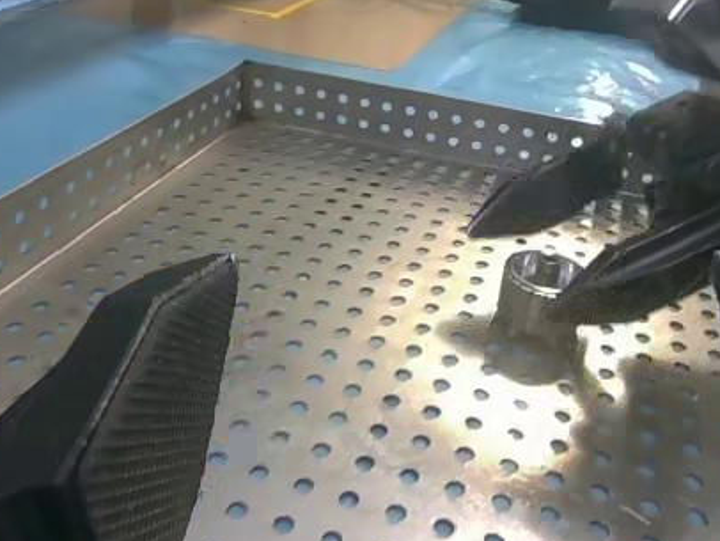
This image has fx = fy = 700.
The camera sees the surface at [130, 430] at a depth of seven centimetres.
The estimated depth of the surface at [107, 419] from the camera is seven centimetres.
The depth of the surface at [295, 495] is twenty-one centimetres.
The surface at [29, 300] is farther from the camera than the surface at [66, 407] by twenty-two centimetres.
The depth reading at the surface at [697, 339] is twenty-eight centimetres.
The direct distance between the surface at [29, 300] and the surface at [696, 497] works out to twenty-five centimetres.
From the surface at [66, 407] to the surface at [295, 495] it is fifteen centimetres.
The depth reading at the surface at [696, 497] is twenty-one centimetres.
